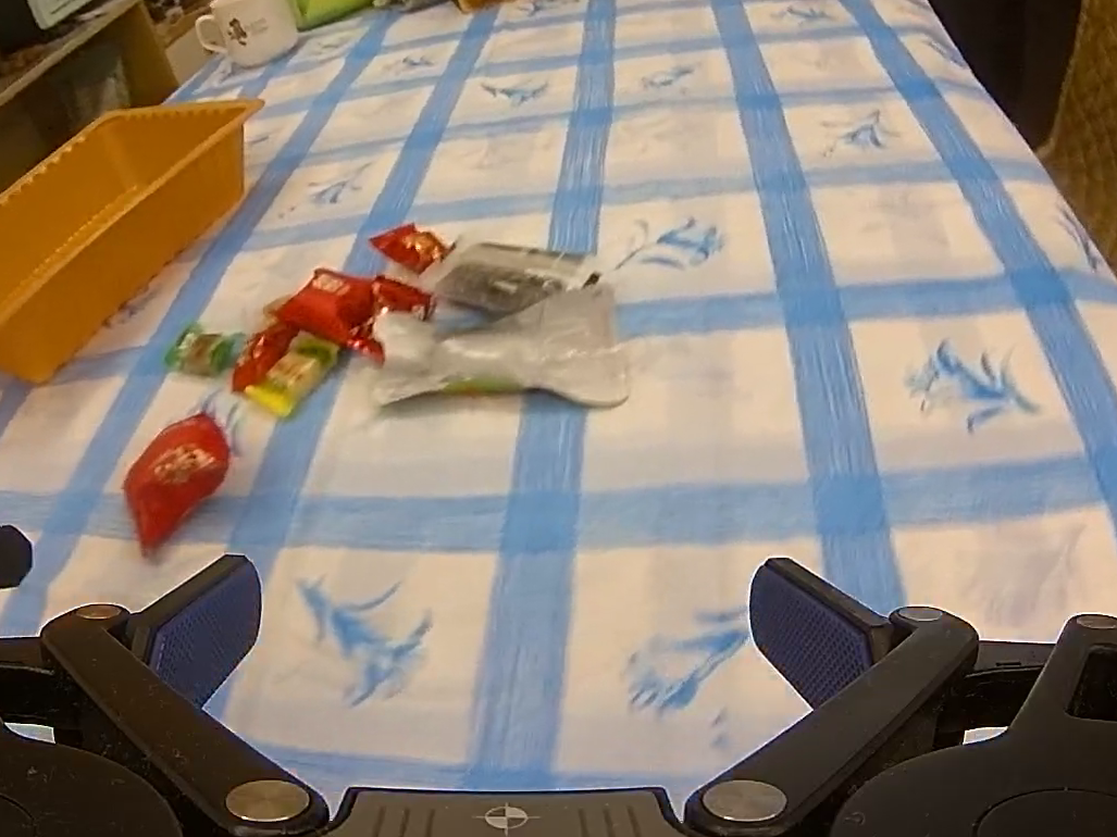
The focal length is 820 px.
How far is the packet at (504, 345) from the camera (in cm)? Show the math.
Physical size ≈ 10.6 cm
Edge pixels: (381, 345), (620, 345)
Size in the image = 620 − 381 = 239 px
Depth = focal length × physical size / size in the image = 820 × 10.6 / 239 = 36.4 cm
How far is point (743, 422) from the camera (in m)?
0.315
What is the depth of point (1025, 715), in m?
0.061
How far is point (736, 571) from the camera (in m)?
0.267
